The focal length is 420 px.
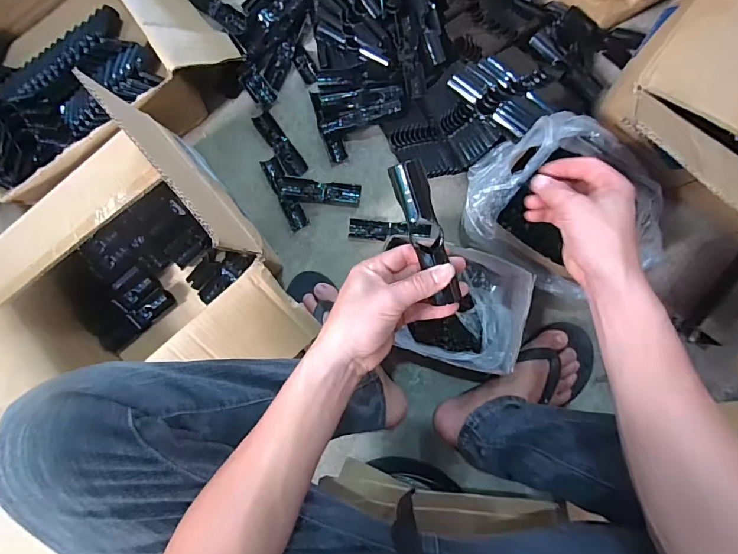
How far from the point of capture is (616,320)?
373 millimetres

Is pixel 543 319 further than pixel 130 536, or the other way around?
pixel 543 319

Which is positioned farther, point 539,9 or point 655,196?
point 539,9

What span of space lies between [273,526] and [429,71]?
0.604 m

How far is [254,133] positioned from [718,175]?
2.038ft

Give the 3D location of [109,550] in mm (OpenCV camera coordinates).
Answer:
(-202, 210, 325)

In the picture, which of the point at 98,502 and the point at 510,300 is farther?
the point at 510,300

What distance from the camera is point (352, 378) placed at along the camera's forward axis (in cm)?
36.6

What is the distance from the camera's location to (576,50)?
26.20 inches

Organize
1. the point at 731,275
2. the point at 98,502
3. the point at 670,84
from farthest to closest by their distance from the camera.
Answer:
the point at 731,275, the point at 670,84, the point at 98,502

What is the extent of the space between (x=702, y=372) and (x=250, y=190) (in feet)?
2.453

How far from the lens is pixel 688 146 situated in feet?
1.548

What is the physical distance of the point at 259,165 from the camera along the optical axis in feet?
2.278

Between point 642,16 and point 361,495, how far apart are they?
0.822m

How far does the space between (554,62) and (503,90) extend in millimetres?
128

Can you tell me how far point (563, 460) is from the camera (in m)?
0.472

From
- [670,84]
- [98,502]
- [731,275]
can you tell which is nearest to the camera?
[98,502]

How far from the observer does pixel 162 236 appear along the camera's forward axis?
67.4 cm

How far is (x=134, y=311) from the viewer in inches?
25.92

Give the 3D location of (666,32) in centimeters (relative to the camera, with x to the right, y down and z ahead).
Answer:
(38.3, -31.9, 56.0)

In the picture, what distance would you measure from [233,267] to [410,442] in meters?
0.388

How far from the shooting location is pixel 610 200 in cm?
38.8

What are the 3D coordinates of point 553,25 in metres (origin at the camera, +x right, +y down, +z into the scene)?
(0.288, -0.398, 0.668)
